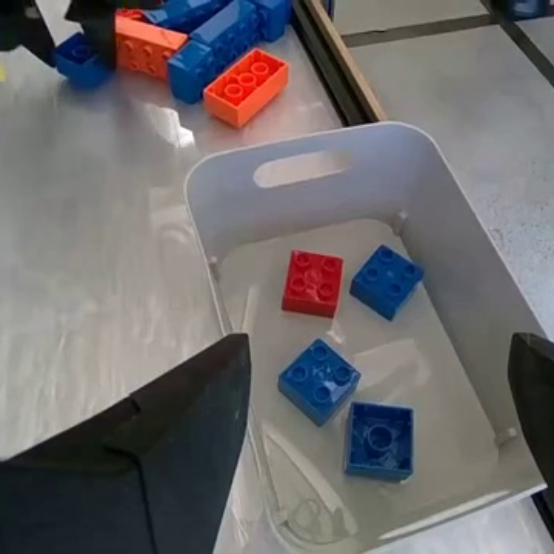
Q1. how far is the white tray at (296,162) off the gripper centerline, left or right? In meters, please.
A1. About 0.030 m to the left.

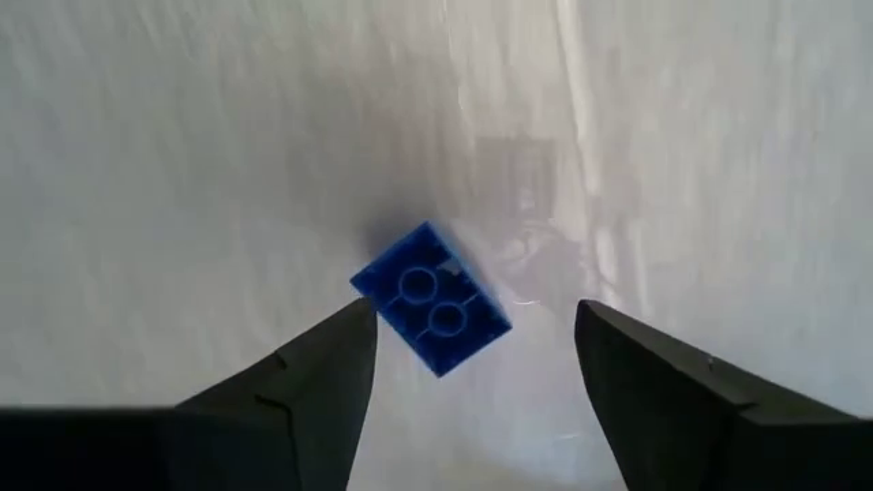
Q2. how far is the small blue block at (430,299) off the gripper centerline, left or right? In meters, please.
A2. About 0.012 m to the left.

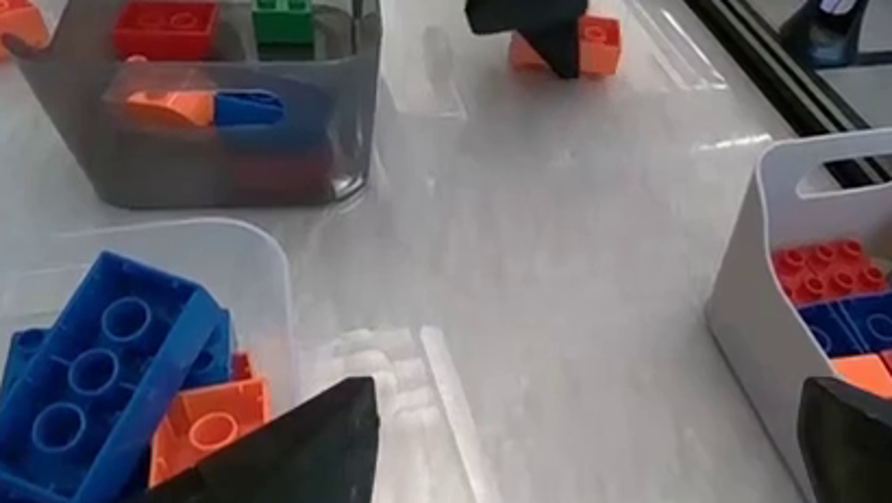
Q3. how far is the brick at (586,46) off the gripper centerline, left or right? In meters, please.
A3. About 0.029 m to the right.

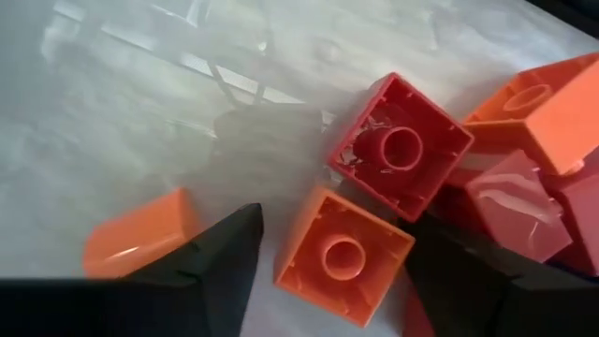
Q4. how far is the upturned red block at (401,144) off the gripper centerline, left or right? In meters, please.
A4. About 0.020 m to the right.

